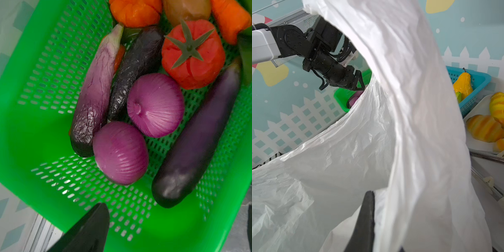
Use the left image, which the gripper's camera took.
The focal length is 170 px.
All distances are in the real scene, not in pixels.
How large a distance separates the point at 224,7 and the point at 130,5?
0.385 ft

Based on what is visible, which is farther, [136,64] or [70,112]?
[70,112]

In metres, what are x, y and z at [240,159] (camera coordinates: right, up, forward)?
(0.094, -0.027, 0.124)

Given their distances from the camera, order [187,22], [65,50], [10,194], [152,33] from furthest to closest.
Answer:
[10,194]
[65,50]
[152,33]
[187,22]

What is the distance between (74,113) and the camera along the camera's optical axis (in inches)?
9.69

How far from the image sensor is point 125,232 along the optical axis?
18.0 cm

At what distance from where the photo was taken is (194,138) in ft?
0.597

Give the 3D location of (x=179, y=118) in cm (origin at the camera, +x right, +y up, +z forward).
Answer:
(6.3, 0.8, 19.3)

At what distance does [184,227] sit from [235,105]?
140 millimetres

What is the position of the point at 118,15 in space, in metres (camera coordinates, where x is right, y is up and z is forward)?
(-0.008, 0.130, 0.223)

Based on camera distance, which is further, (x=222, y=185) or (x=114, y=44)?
(x=114, y=44)

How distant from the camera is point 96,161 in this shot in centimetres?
21.7

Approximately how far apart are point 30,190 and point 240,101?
0.239m

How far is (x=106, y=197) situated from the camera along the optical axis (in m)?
0.214

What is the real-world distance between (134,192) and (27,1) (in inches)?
9.49

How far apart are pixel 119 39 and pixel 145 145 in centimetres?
12.9

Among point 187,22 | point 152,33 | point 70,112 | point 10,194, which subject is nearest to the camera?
point 187,22

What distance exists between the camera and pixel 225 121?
0.587 feet

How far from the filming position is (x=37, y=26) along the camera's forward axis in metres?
0.214

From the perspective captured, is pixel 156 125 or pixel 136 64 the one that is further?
pixel 136 64

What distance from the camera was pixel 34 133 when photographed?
24.5cm

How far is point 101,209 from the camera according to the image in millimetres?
98

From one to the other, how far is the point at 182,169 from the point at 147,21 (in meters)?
0.178
